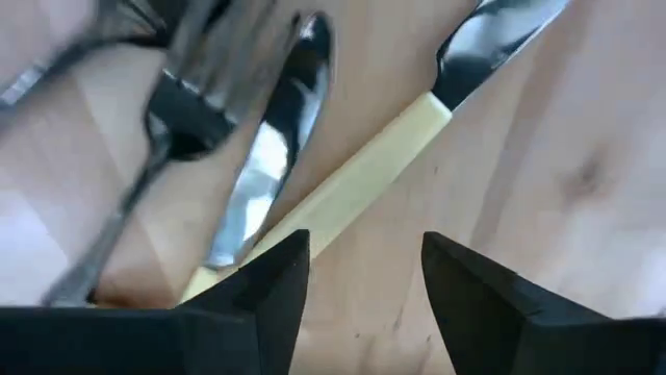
[INFO] distance from point column 91, row 293 to the dark steel fork at column 171, row 124 (m): 0.114
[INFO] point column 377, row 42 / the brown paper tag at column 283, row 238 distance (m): No brown paper tag in view.
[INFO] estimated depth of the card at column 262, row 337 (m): Not found.
